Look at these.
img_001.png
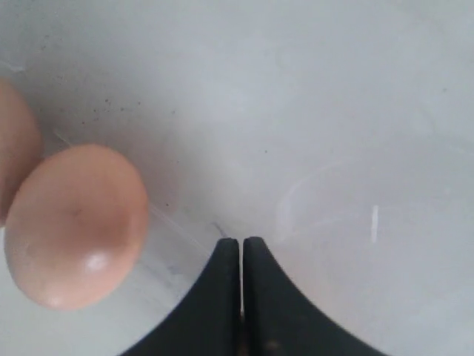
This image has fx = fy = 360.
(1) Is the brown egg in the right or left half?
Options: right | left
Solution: left
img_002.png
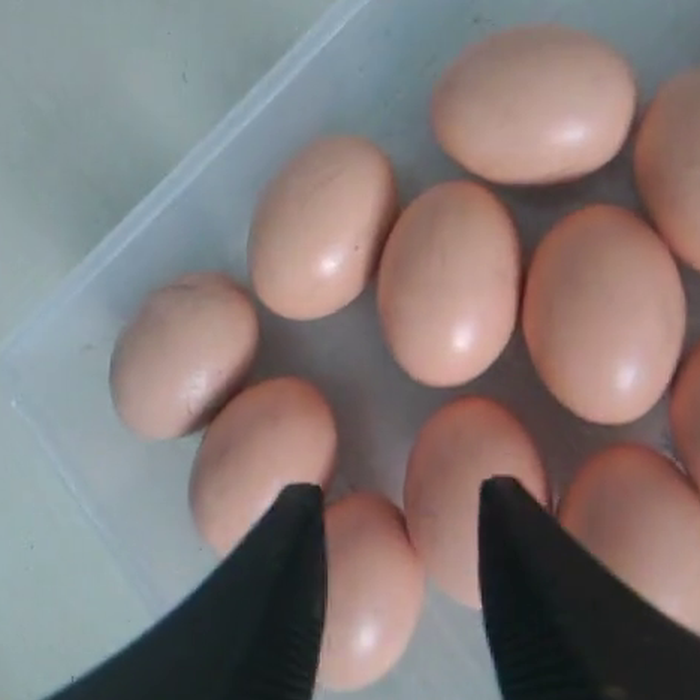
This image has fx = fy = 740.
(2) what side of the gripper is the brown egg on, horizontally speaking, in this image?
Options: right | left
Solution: right
